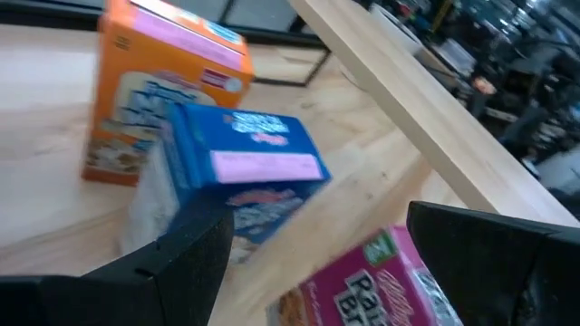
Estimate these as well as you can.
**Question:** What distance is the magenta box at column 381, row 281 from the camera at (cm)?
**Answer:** 14.9cm

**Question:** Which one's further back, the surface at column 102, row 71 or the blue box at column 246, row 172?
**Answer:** the surface at column 102, row 71

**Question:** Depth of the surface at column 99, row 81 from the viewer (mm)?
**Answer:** 152mm

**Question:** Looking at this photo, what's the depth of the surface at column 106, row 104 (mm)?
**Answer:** 162mm

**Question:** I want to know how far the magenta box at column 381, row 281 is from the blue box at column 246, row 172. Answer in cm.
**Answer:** 9.0cm

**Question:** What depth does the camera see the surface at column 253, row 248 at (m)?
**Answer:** 0.194m

